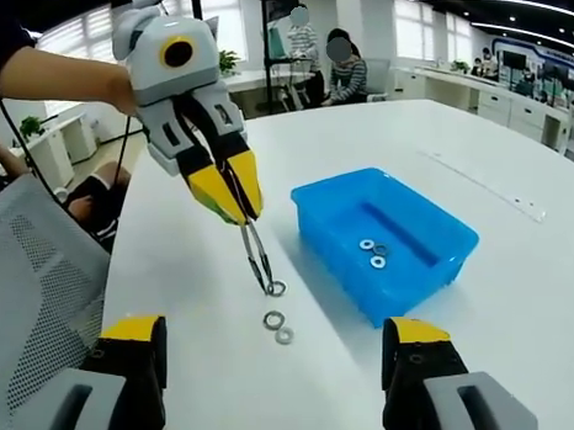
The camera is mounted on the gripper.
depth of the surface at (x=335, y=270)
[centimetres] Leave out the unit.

24

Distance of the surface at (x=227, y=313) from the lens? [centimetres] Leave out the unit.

22

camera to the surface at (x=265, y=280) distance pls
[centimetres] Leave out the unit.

25

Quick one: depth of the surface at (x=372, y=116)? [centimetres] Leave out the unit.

73

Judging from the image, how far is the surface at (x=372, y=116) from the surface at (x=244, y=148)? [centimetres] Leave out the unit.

66

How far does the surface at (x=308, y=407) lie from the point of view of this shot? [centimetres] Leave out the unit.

14

